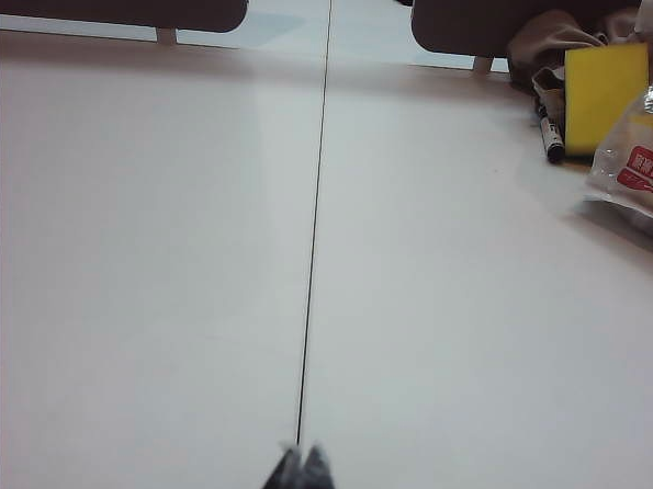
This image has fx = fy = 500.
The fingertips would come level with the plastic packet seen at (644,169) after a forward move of 275 mm.
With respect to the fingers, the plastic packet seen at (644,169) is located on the right.
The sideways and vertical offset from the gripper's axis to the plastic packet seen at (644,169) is 208 mm to the right and 47 mm down.
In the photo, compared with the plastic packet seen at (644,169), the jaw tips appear lower.
